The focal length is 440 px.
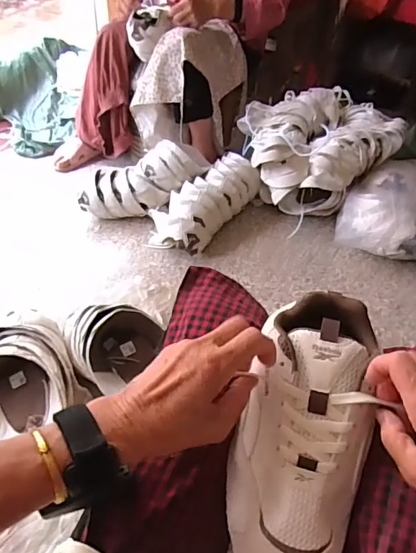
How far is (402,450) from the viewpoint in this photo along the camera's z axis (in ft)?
1.063

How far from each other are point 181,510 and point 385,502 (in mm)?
162

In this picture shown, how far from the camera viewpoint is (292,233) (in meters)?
1.267

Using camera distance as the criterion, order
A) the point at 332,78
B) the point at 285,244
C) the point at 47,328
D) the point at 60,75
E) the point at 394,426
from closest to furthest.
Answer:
the point at 394,426
the point at 47,328
the point at 285,244
the point at 60,75
the point at 332,78

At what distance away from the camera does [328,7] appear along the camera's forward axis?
178.2 centimetres

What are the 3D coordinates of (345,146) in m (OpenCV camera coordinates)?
(0.377, -0.356, 1.199)

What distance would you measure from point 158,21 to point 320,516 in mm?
1278

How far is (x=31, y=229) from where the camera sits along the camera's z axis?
130.7cm

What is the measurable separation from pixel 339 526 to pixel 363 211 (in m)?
0.933

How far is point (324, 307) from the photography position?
426 millimetres

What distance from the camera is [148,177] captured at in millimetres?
1250

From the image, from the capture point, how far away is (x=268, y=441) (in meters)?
0.370

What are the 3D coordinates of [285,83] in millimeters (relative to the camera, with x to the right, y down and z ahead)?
(289, -722, 1642)

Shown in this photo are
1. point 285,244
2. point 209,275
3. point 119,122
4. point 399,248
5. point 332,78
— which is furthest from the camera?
point 332,78

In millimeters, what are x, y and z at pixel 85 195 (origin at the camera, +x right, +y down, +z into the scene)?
(-346, -229, 1253)

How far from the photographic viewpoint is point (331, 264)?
1.194 m

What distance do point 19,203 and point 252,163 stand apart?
73.0cm

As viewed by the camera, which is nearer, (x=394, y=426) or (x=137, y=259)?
(x=394, y=426)

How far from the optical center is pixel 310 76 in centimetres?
162.1

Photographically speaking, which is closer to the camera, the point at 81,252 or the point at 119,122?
the point at 81,252

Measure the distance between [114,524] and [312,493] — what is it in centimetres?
15.7

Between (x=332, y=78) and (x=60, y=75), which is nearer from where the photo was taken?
(x=60, y=75)

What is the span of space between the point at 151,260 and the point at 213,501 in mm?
855
